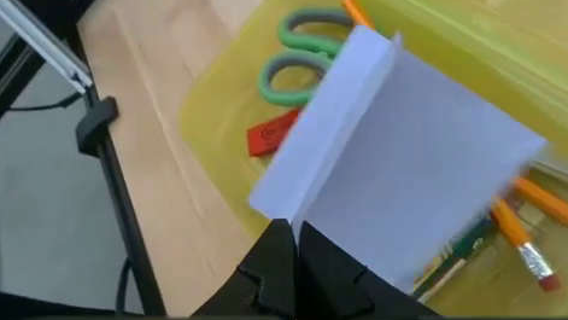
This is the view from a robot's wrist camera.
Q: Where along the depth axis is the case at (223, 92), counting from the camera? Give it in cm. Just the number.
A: 26.8
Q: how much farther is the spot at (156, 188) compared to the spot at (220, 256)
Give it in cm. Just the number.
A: 4.7
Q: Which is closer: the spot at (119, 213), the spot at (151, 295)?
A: spot at (151, 295)
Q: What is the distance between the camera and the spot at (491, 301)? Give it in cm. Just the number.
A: 17.3
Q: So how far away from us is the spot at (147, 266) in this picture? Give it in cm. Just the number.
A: 28.5
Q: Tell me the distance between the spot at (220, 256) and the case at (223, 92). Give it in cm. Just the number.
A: 11.1
